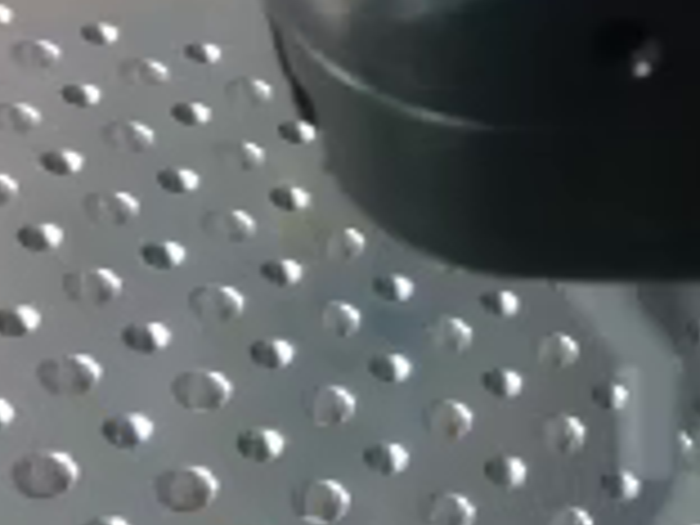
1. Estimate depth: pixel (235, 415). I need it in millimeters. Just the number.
225
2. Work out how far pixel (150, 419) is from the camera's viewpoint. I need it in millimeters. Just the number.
222
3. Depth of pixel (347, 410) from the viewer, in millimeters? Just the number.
230
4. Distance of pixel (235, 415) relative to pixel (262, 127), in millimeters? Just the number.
73
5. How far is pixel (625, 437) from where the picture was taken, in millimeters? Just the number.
228
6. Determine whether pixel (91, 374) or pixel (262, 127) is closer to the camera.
pixel (91, 374)
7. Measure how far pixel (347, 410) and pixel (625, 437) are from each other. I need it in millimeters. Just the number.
47
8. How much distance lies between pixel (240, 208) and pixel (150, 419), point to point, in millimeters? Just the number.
52
